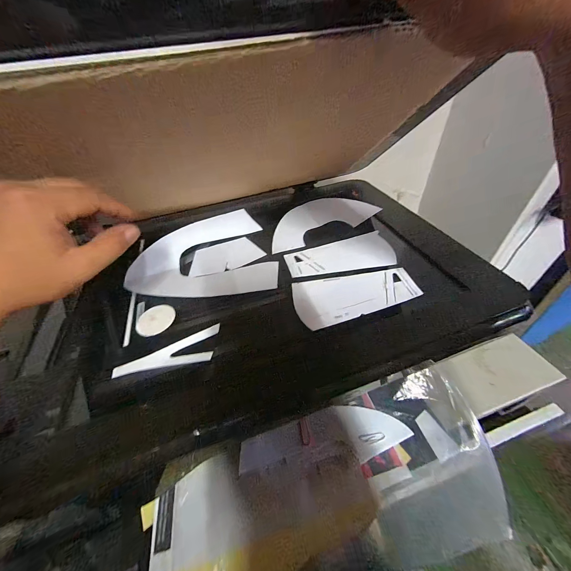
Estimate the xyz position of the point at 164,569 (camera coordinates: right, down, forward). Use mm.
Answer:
(-123, 288, 246)

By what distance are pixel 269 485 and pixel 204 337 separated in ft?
0.629

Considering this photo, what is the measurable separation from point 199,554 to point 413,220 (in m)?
0.502

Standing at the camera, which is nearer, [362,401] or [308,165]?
[362,401]

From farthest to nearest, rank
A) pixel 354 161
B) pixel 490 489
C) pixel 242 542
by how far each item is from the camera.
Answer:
pixel 354 161 → pixel 490 489 → pixel 242 542

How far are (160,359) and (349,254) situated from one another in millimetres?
269

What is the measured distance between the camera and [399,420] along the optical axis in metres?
0.318

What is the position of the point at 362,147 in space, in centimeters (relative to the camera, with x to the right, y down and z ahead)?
(11.6, -20.8, 36.4)

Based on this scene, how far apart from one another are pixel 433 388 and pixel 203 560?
1.090 ft

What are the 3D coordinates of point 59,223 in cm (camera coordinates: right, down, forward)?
(-15.1, -4.2, 16.2)

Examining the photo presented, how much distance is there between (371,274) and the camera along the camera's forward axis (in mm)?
316

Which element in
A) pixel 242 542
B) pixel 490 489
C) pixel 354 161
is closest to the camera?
pixel 242 542

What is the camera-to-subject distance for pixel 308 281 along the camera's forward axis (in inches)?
12.51

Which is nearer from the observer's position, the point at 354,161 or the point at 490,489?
the point at 490,489

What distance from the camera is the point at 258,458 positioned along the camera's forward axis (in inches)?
11.68

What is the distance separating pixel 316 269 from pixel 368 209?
0.476 feet

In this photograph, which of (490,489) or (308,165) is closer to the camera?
(490,489)

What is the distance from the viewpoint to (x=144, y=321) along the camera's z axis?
11.26 inches

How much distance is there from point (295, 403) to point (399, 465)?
14.2 cm

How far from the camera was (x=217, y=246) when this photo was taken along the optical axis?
1.273 ft

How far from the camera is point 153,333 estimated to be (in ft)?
0.915

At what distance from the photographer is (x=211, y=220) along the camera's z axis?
42.5 centimetres

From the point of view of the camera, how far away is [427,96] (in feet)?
0.882
